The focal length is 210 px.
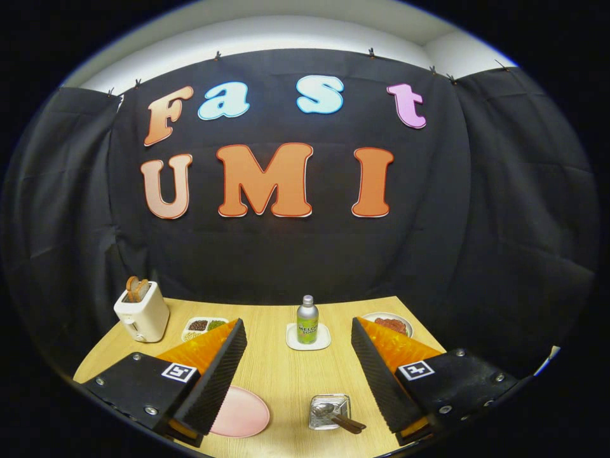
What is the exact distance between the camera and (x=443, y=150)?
66.9 cm

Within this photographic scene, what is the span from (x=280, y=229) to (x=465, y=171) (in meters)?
0.851

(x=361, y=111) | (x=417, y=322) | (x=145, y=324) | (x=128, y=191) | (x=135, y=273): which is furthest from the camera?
(x=135, y=273)

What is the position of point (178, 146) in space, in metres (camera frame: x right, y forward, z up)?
(-0.503, 0.661, 0.387)

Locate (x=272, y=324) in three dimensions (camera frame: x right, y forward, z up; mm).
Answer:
(-106, 623, -366)

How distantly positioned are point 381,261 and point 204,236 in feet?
2.371

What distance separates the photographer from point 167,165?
26.79 inches

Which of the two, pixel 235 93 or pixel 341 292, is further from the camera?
pixel 341 292

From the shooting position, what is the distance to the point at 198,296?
2.781 feet

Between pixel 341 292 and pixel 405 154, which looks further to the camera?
pixel 341 292

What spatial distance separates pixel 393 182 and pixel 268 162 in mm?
465

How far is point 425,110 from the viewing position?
0.627m

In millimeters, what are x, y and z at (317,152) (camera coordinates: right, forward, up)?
(45, 684, 308)

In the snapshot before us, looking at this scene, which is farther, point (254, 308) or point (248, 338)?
point (254, 308)

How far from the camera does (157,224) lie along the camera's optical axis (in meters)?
0.753

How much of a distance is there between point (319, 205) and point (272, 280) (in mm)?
391

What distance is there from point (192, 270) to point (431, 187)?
3.595 feet

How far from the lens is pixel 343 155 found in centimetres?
68.8

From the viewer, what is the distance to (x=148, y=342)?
42.6 cm

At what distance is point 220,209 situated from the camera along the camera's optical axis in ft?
2.410

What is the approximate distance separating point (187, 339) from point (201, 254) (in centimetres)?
41.6

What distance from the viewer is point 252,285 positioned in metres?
0.819

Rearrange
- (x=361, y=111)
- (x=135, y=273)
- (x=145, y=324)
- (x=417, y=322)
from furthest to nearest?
(x=135, y=273)
(x=361, y=111)
(x=417, y=322)
(x=145, y=324)
